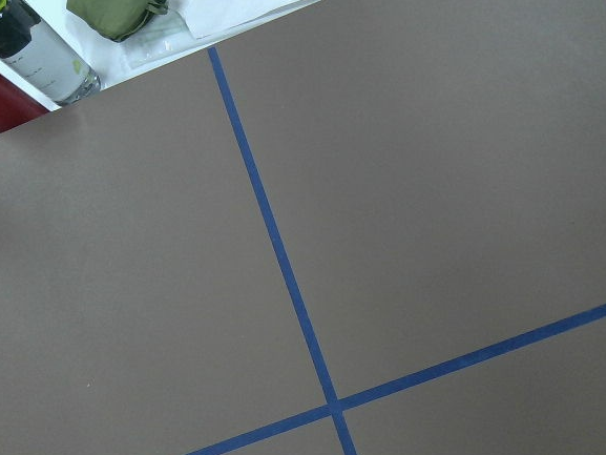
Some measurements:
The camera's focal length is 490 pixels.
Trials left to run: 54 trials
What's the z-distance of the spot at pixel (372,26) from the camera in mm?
518 mm
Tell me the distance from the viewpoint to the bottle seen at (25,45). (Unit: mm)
548 mm
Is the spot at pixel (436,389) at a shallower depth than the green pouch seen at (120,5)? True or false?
true
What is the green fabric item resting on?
A white surface
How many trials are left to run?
54 trials
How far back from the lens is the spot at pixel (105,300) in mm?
483 mm
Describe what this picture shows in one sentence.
A mostly bare grey-brown surface is crossed by two blue lines, with a dark green fabric item, a clear container with a black top and something red near the top left.
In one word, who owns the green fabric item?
Unknown
